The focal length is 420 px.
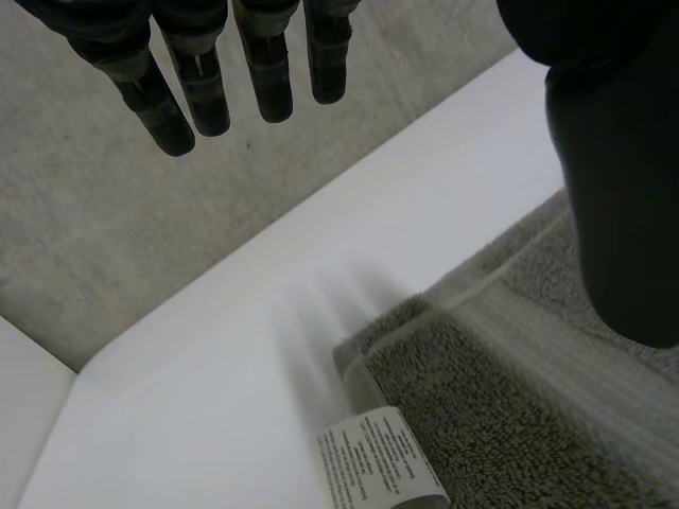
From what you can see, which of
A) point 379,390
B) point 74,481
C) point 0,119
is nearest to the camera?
point 379,390

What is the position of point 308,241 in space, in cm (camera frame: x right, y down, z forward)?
(-3.4, -1.8, 44.0)

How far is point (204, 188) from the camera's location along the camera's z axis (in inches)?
20.48

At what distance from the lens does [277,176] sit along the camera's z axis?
0.543 metres

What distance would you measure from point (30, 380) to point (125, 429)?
20.9 centimetres

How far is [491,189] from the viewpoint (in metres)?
0.329

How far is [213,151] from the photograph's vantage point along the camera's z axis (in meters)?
0.510

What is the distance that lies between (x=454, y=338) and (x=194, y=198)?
40.3 centimetres

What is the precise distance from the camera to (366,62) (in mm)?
530

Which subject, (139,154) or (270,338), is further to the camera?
(139,154)

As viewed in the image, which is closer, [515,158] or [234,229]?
[515,158]

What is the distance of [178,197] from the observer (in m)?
0.515

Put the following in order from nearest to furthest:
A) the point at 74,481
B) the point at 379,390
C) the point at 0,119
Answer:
the point at 379,390
the point at 74,481
the point at 0,119

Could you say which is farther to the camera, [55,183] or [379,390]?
[55,183]

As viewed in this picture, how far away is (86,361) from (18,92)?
326 millimetres

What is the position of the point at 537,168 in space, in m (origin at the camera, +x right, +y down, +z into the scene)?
(0.151, -0.069, 0.317)

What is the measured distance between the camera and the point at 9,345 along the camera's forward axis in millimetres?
466

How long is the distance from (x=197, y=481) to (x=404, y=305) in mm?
163

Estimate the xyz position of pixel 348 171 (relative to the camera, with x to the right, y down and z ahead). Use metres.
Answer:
(0.011, -0.116, 0.557)

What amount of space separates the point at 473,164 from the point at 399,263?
0.444 feet

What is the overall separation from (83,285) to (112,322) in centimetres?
6.1

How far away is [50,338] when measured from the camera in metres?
0.520

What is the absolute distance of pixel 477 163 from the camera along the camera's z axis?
376 millimetres
